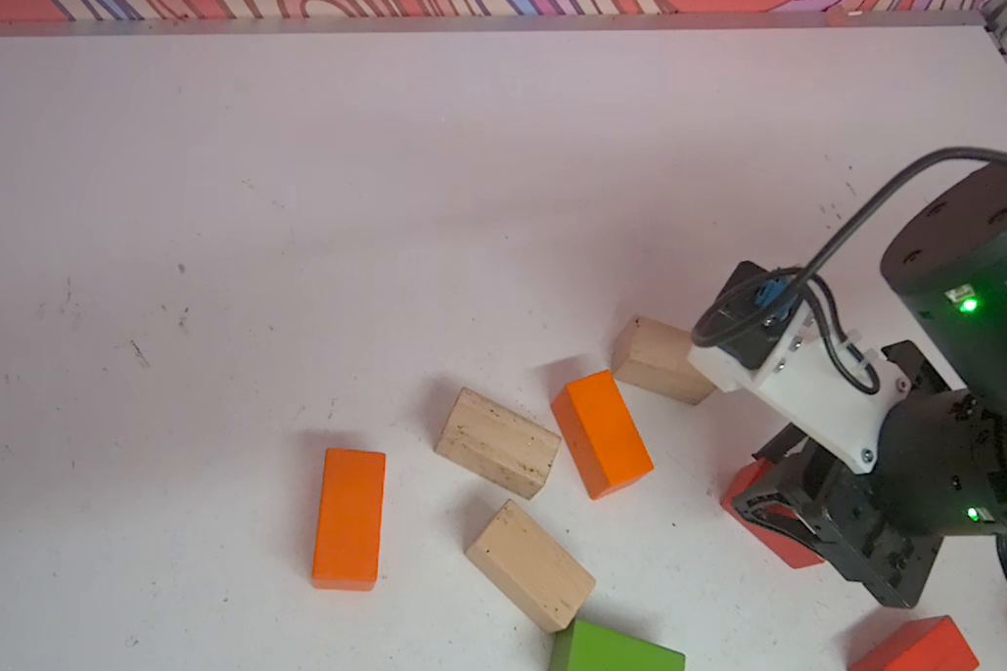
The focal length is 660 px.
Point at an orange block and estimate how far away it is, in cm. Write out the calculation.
Position in the image: (588, 409)
Edges: (576, 380), (624, 486)
Apparent span = √((624 - 576)² + (486 - 380)²) = 116 px
True span ≈ 6.2 cm
Distance from the camera = focal length × true span / apparent span = 660 × 6.2 / 116 = 35.3 cm
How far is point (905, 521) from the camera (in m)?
0.288
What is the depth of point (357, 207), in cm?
40.7
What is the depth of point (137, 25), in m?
0.426
